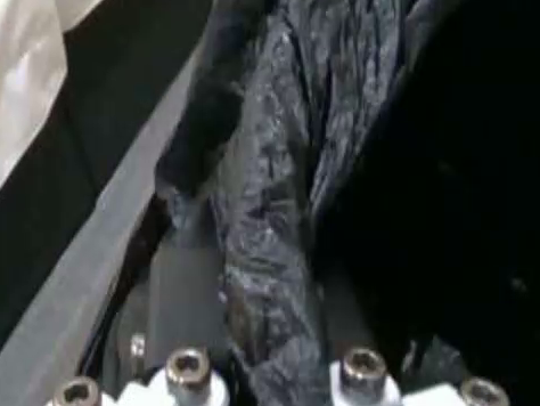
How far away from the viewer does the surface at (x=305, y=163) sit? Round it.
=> Looks like 0.11 metres.
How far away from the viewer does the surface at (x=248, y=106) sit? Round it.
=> Looks like 0.11 metres.
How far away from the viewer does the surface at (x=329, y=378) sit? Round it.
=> Looks like 0.10 metres.
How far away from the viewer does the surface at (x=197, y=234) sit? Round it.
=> Looks like 0.12 metres.
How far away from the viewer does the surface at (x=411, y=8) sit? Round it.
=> Looks like 0.12 metres.
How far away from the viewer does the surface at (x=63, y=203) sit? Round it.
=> Looks like 0.44 metres.
